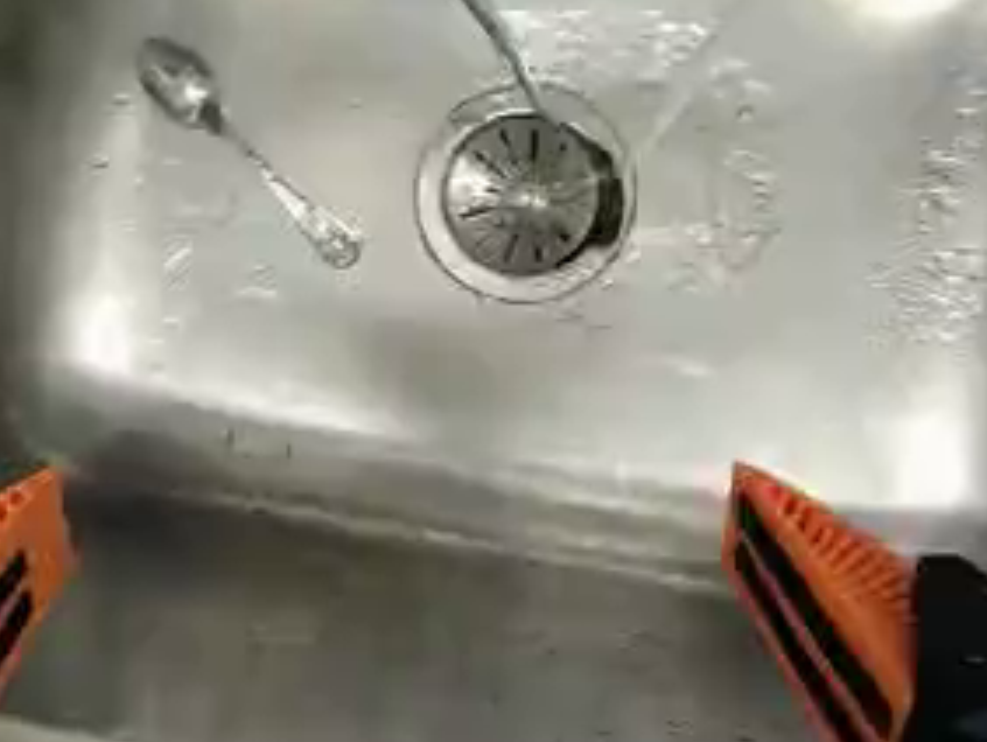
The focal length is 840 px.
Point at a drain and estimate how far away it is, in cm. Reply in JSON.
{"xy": [523, 190], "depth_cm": 43.5}
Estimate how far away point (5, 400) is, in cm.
41.3
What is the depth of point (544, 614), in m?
0.345
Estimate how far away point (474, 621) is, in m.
0.332
